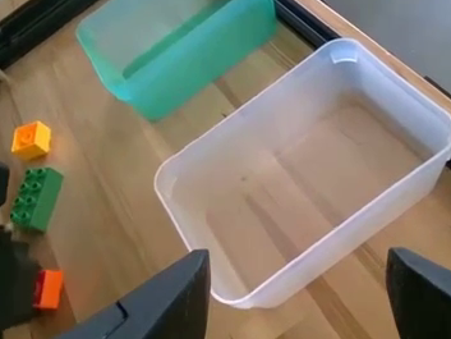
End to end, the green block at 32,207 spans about 6 centimeters.
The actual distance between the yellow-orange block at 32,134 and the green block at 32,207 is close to 9 centimeters.
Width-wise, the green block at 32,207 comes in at 4 centimeters.
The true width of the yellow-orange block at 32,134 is 4 centimeters.
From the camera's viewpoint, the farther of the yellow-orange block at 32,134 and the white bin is the yellow-orange block.
